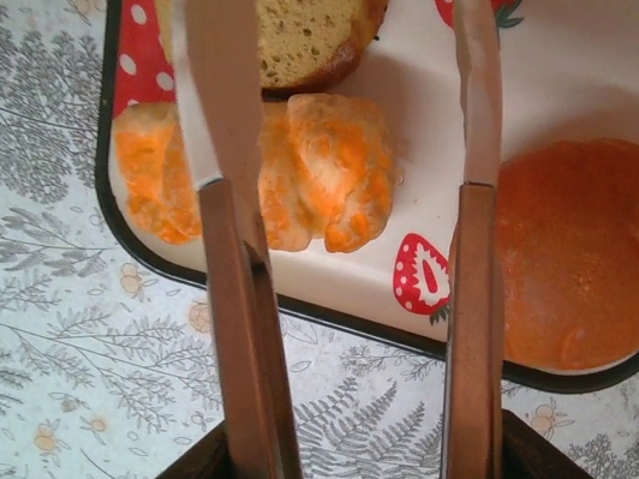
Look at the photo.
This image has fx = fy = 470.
in the image, relative to the round bun at (601, 246), is the croissant at (328, 177) left or right?
=> left
From the strawberry-printed tray at (638, 64), is the gripper toward the left or right edge of the image?
=> left
Up or down: where is the round bun at (601, 246) in the image relative to the strawberry-printed tray at (638, 64)?
=> down
Looking at the photo, should the gripper move up or down to increase its distance from the croissant at (328, 177)?
=> down
